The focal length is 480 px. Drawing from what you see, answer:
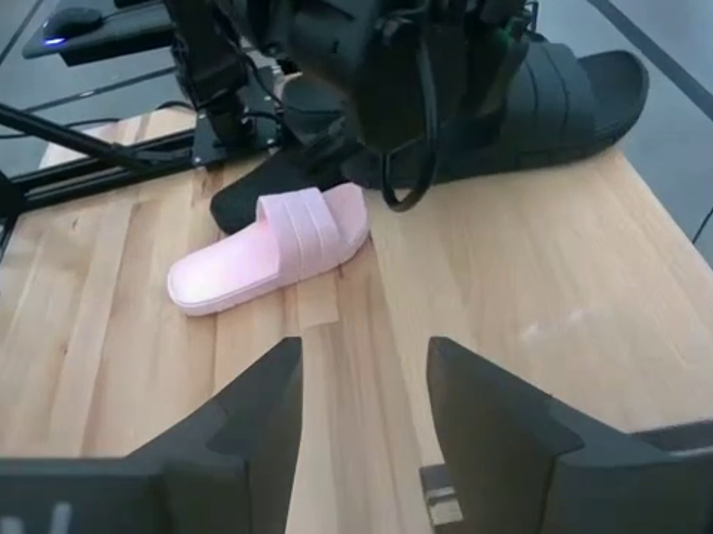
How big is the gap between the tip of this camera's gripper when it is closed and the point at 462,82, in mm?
165

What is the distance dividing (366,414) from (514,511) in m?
0.375

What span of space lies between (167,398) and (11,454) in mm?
170

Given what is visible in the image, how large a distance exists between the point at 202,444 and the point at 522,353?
0.264 m

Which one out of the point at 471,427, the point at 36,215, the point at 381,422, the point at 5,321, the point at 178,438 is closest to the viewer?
the point at 178,438

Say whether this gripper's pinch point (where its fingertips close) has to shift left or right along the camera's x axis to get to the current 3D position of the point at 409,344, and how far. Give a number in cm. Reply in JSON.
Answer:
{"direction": "right", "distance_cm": 2.9}

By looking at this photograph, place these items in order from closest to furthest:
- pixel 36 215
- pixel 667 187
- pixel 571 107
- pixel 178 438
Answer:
pixel 178 438 < pixel 571 107 < pixel 36 215 < pixel 667 187

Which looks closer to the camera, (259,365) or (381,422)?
(259,365)

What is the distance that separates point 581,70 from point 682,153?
1.359m

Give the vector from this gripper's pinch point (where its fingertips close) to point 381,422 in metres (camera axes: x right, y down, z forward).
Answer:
(0.017, 0.118, 0.317)

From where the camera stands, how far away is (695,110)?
61.97 inches

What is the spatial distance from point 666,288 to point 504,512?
11.27 inches

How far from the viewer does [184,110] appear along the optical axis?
2.621ft

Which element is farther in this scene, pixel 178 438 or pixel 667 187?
pixel 667 187

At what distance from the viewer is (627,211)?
0.344 m

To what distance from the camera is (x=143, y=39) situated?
0.917 metres

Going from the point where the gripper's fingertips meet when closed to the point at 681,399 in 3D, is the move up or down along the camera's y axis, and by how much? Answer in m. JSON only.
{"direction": "down", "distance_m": 0.051}

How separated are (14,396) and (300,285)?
1.121ft

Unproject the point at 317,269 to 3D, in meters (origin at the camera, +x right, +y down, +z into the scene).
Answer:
(-0.044, 0.002, 0.526)

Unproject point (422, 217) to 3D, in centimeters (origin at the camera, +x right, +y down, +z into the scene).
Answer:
(4.9, -3.8, 37.2)

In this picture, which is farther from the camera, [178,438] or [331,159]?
[331,159]

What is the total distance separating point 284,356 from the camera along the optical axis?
92 mm

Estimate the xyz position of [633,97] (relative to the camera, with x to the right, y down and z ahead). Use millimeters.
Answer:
(206, -127, 370)

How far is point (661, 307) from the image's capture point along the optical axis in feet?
0.974

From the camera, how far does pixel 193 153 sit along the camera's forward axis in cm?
68.0

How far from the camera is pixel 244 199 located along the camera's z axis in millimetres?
591

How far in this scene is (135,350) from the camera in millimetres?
516
